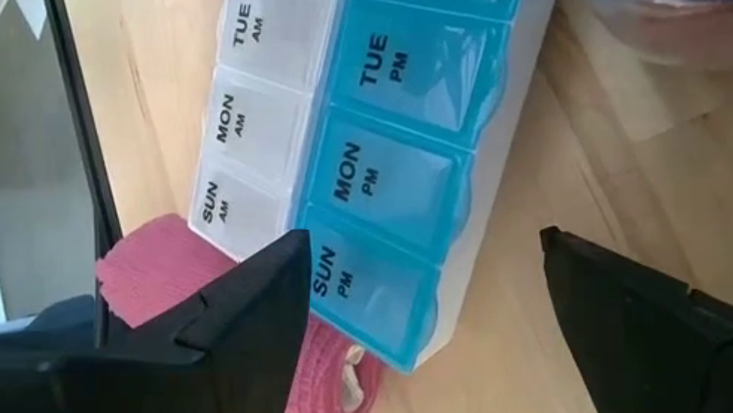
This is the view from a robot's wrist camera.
Operator: Lateral shift needed to align the end effector with the pink roll located at 161,263?
Robot: 3.6 in left
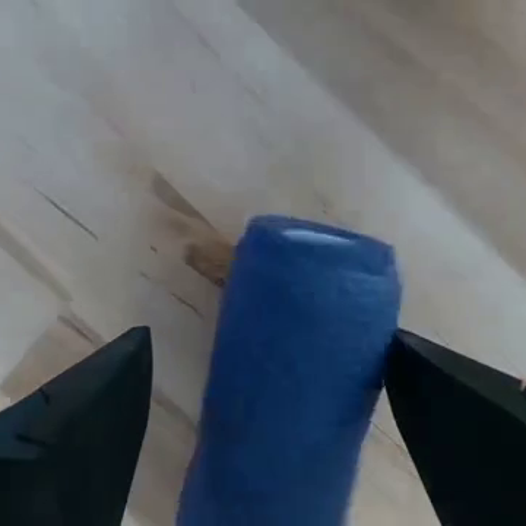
Operator: Lateral shift needed to align the end effector with the dark blue-purple roll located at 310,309?
Robot: 0.2 in right
